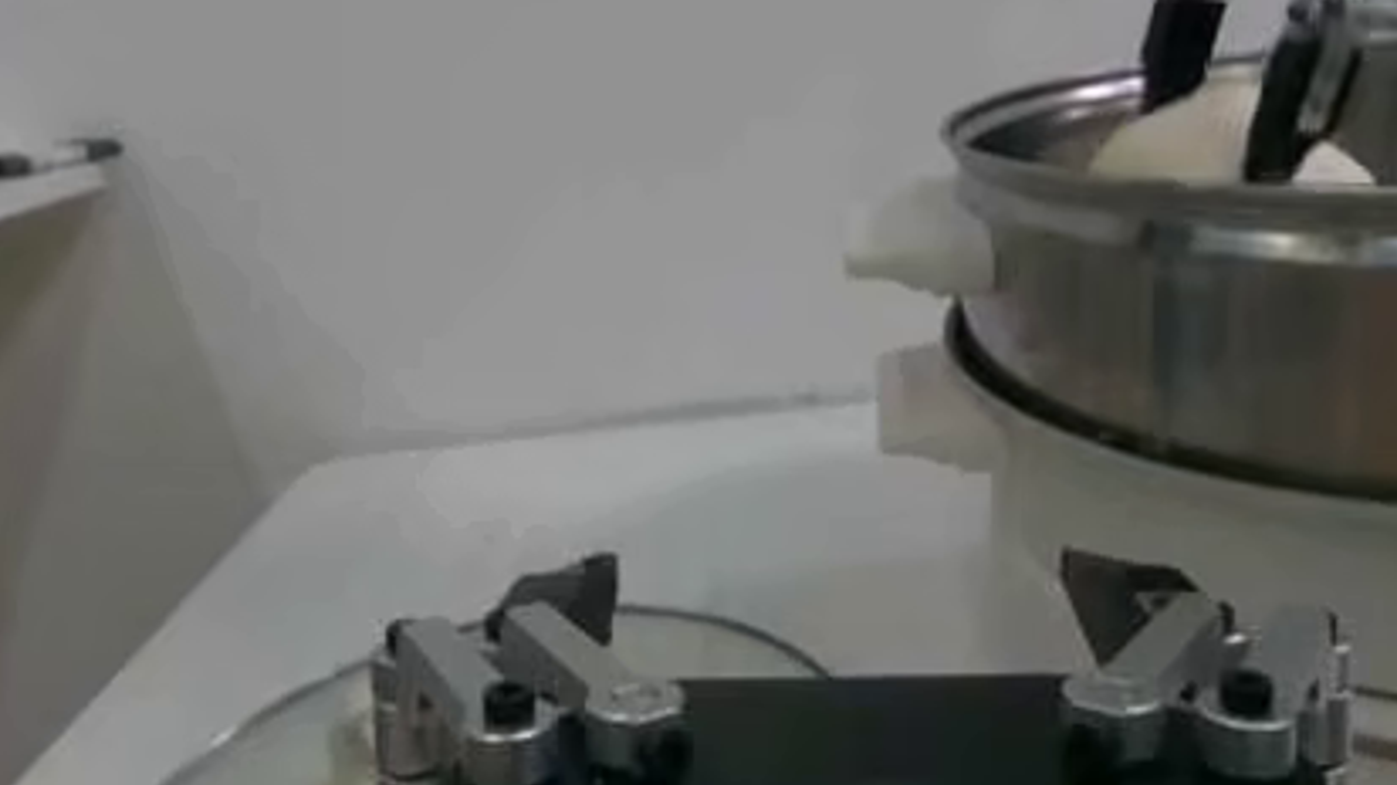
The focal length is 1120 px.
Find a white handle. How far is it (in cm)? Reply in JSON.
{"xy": [921, 241], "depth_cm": 34.5}
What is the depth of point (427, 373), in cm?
73.4
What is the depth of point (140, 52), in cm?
67.4
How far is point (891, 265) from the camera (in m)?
0.346
